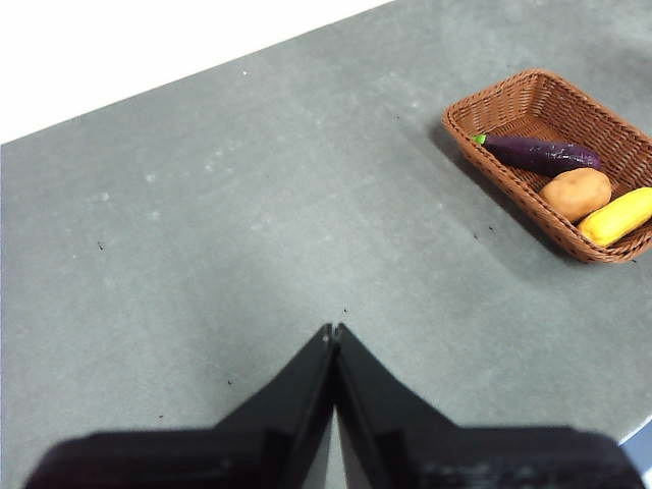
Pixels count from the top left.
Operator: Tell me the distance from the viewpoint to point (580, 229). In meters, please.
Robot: 0.523
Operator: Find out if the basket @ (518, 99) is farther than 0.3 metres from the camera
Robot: Yes.
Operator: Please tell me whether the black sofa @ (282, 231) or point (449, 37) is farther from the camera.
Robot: No black sofa in view.
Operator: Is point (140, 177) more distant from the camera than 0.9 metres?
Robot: No.
